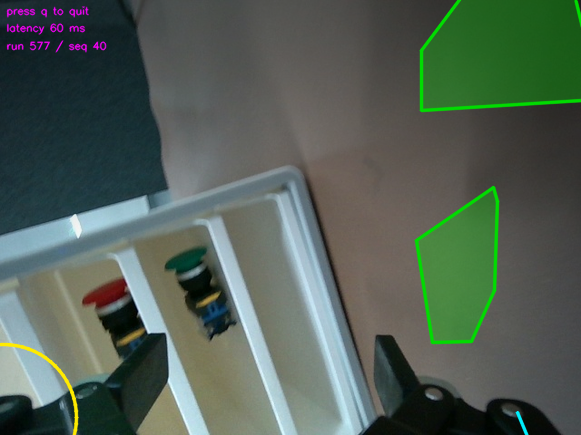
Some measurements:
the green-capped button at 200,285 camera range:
31.1 cm
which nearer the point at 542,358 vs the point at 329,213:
the point at 542,358
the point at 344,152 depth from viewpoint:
26.4 cm
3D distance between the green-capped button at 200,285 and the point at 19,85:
47.5 cm
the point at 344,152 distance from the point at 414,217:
7.2 cm
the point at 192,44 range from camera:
41.1 cm
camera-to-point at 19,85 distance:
52.7 cm
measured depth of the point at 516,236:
18.0 cm
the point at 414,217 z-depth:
23.0 cm
